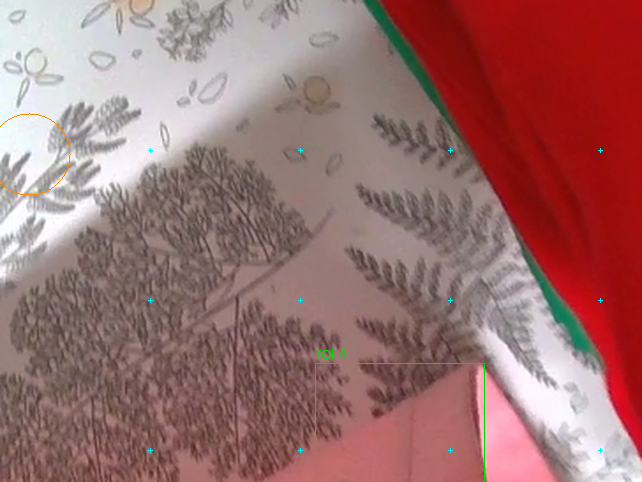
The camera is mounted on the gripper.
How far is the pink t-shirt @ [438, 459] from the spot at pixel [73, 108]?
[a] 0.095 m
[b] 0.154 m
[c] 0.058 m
b
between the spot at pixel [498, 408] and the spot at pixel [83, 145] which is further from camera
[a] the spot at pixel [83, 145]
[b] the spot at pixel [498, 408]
a
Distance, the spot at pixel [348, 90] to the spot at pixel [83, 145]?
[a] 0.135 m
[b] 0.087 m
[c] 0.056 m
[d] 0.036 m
b
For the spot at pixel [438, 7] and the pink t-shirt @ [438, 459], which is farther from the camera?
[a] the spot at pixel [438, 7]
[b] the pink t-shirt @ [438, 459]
b
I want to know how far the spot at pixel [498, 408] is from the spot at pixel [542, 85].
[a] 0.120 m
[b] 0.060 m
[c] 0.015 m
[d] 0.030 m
a
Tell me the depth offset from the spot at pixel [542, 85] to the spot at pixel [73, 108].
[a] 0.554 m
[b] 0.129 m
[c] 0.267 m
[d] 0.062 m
b
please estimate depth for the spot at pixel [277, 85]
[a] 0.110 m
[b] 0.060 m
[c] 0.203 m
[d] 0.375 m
c
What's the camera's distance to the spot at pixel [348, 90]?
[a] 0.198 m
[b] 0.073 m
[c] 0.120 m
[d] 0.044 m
a
